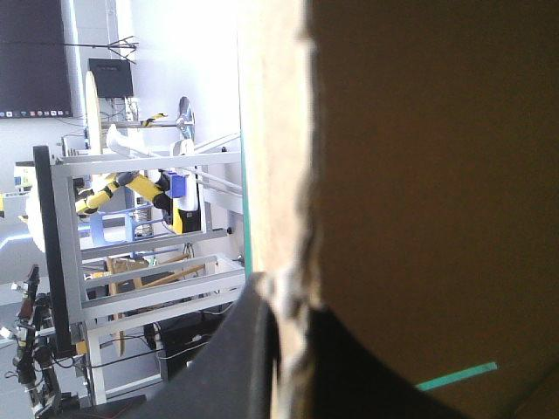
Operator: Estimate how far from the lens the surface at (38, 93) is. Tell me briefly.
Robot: About 424 cm from the camera.
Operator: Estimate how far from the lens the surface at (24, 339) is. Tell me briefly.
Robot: About 225 cm from the camera.
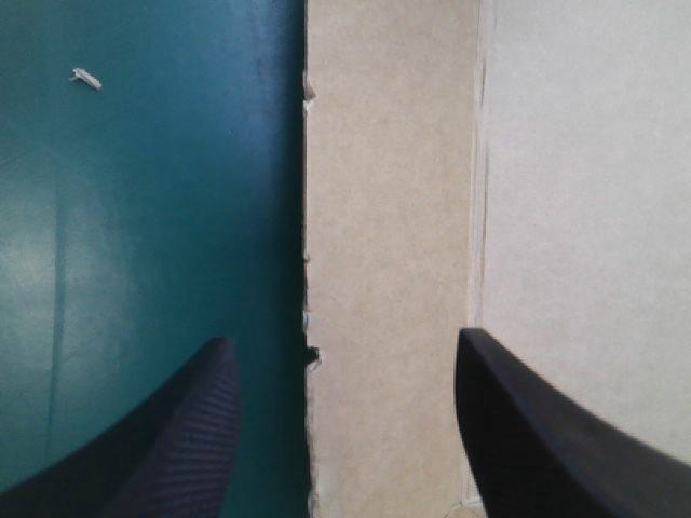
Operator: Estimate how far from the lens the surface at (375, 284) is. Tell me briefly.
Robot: About 20 cm from the camera.
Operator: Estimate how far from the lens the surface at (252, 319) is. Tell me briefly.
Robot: About 23 cm from the camera.
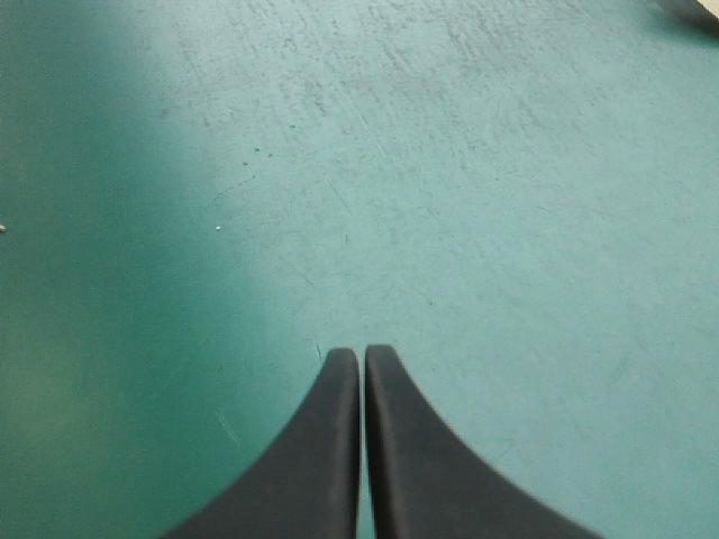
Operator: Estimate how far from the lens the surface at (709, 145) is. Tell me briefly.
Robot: About 34 cm from the camera.
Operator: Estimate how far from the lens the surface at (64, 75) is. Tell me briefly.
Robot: About 42 cm from the camera.
